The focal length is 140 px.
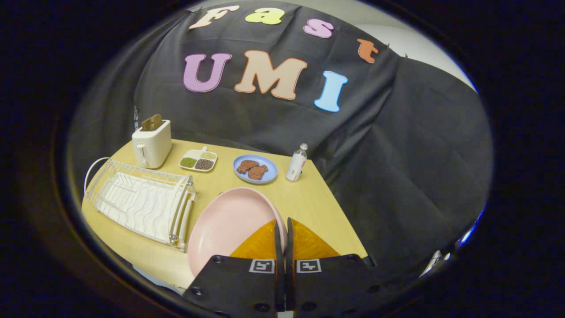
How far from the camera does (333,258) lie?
64mm

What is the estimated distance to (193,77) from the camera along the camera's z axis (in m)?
0.58

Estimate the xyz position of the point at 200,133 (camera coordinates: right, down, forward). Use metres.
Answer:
(-0.566, -0.241, 0.830)

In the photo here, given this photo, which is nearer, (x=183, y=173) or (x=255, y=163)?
(x=183, y=173)

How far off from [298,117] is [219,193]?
26.64 inches

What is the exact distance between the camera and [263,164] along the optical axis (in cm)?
72.0

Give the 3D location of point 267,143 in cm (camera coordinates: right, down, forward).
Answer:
(-11.4, -15.8, 92.4)

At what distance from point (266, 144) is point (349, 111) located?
60.8cm

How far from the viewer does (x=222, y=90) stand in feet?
2.27

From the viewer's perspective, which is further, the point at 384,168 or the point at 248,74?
the point at 384,168

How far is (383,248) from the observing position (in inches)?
24.81

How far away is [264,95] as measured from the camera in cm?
75.6

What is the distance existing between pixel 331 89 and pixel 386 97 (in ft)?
1.54

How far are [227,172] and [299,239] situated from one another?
57.6cm

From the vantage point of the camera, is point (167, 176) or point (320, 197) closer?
point (167, 176)

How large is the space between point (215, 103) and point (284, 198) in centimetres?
73.8

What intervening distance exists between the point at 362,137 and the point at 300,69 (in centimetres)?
69.9

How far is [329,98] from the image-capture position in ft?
2.62

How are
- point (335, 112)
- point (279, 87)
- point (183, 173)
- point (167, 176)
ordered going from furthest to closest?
point (335, 112)
point (279, 87)
point (183, 173)
point (167, 176)

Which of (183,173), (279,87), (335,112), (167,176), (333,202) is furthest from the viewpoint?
(335,112)

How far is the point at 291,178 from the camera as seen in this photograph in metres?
0.66

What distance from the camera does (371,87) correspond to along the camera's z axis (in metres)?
0.74

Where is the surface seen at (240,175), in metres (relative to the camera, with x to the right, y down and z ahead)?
(-0.183, 0.050, 0.582)
